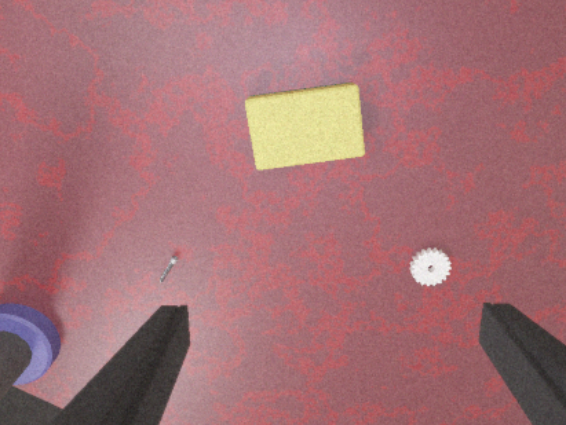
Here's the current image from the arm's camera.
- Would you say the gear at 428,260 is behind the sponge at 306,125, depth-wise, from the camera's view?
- yes
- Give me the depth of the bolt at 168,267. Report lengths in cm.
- 44.7 cm
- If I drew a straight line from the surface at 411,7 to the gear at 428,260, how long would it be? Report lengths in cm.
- 24.8 cm
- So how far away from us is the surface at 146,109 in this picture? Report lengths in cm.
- 39.0 cm
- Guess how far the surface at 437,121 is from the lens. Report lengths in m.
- 0.384 m
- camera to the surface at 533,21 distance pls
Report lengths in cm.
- 34.5 cm
